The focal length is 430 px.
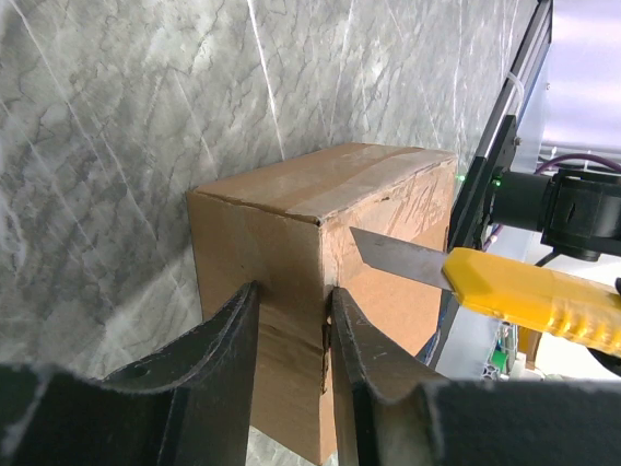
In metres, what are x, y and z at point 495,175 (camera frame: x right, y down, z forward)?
(0.208, -0.064, 0.478)

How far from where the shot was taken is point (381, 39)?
0.245 metres

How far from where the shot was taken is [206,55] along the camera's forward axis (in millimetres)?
151

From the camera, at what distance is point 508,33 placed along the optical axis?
454mm

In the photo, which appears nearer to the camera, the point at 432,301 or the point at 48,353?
the point at 48,353

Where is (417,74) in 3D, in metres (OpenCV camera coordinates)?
(0.072, -0.107, 0.292)

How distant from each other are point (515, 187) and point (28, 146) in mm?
464

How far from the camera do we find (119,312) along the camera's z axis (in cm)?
14.5

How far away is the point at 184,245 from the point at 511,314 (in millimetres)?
113

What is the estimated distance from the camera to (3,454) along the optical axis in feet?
0.100

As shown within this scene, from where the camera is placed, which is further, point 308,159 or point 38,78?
point 308,159

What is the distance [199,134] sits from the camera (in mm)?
156

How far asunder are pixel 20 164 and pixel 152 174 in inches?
1.57

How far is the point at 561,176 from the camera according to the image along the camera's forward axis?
17.50 inches

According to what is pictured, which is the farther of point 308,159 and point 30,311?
point 308,159

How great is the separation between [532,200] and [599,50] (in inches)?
12.48

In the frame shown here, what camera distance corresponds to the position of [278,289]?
0.468 ft
